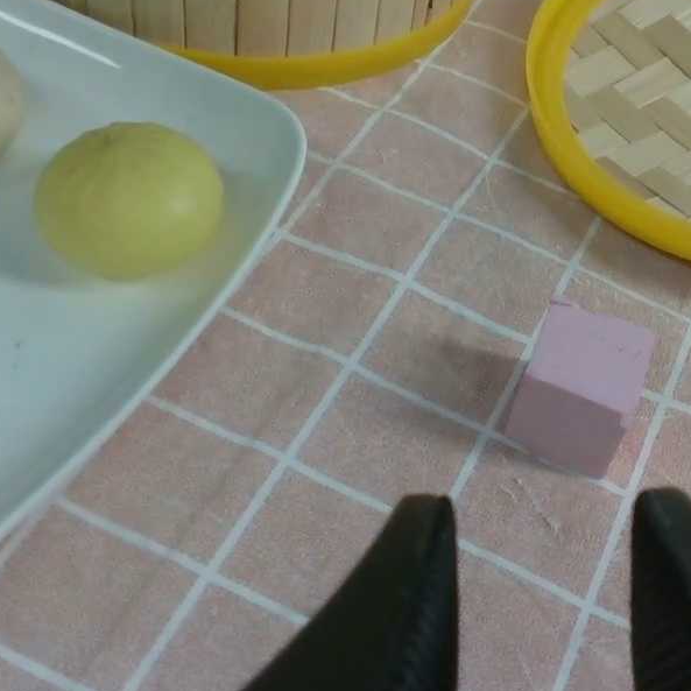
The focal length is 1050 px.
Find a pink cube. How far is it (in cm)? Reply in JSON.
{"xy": [577, 396], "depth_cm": 30.4}
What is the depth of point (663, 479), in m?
0.332
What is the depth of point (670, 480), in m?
0.333
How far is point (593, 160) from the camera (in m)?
0.415
